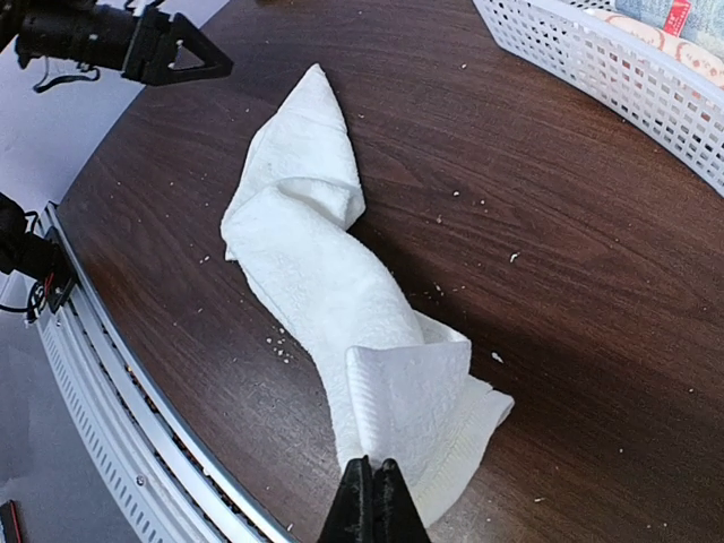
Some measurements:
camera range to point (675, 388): 17.6 centimetres
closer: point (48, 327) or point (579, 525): point (579, 525)
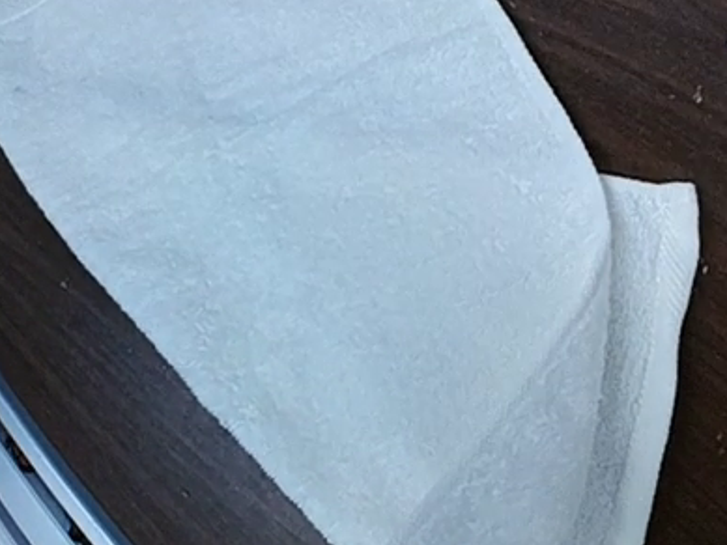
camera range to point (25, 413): 24.8 centimetres
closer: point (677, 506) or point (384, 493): point (677, 506)
